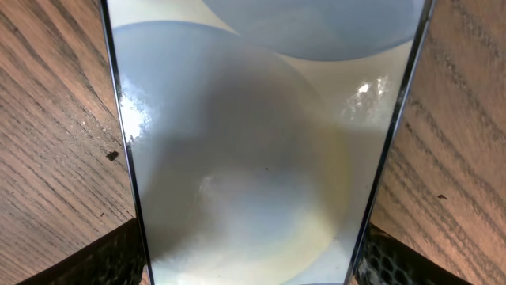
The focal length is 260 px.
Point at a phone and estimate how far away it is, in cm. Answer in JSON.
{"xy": [261, 83], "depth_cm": 6.7}
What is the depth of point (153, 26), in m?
0.063
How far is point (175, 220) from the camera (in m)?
0.084
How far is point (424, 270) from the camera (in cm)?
6.0
